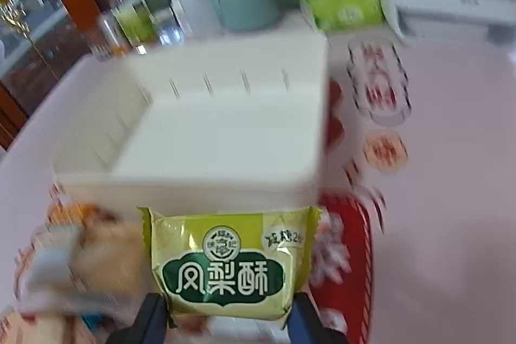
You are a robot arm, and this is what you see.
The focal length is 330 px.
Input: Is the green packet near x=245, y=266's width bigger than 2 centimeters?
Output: Yep
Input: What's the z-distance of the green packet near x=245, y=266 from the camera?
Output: 11.6 centimeters
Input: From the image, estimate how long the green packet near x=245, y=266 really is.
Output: 5.8 centimeters
